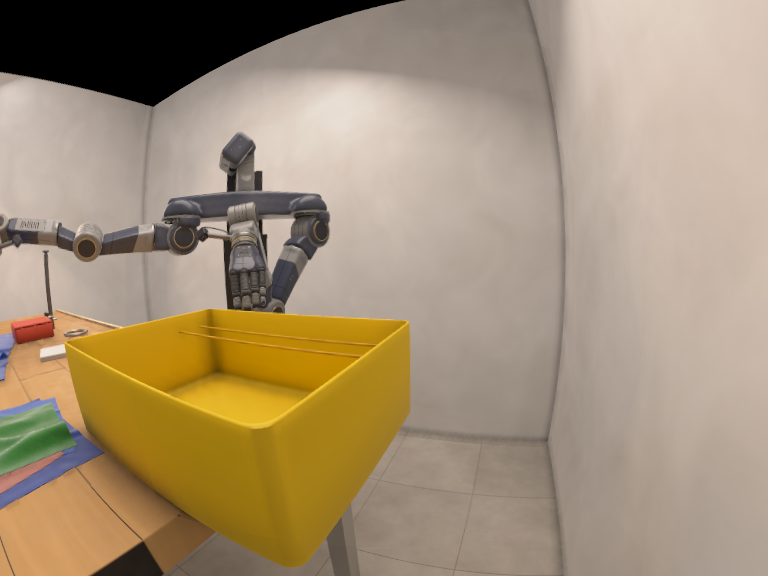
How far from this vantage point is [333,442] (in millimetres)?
221

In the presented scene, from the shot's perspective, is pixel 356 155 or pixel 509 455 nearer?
pixel 509 455

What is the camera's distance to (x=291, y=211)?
3.325ft

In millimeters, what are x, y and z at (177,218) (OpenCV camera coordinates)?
(-598, -201, 813)

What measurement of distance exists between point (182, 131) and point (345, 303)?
1.947m

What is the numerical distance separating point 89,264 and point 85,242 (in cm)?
192.7

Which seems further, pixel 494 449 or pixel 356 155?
pixel 356 155

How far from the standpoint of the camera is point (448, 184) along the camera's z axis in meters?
1.467

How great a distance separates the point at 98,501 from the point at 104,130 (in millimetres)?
2993

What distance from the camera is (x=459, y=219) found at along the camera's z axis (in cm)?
146.9

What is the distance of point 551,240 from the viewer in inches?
52.58

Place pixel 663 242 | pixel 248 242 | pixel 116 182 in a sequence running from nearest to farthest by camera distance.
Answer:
pixel 663 242
pixel 248 242
pixel 116 182

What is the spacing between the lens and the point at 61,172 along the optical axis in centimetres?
151.0

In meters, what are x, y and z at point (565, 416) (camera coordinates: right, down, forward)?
(0.735, 0.520, 1.128)

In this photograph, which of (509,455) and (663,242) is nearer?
(663,242)

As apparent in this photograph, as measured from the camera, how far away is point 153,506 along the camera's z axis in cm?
20.5

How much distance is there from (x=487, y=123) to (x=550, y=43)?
500 millimetres

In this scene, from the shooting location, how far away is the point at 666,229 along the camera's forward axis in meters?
0.412

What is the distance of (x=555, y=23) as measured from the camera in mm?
843

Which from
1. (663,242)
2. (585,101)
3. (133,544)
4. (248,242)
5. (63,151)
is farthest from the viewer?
(63,151)

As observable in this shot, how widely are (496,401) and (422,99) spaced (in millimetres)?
1542

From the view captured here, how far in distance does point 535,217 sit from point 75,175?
310.4 cm

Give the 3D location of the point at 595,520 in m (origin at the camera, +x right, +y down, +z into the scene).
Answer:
(0.527, 0.580, 0.558)
